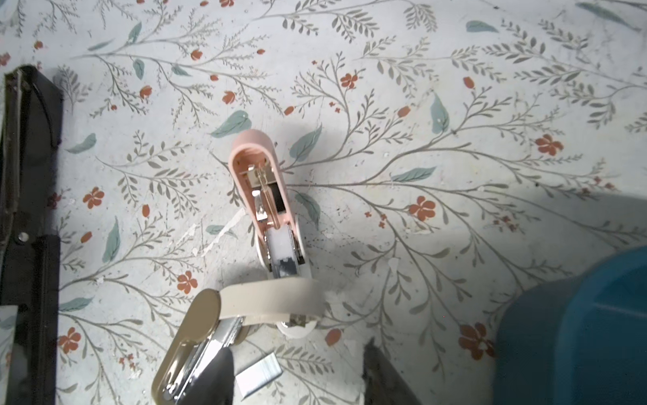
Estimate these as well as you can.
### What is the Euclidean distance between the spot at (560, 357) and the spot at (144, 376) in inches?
8.2

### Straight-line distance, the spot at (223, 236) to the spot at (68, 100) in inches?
7.8

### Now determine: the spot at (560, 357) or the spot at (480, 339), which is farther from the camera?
spot at (480, 339)

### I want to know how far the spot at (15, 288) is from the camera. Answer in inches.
6.2

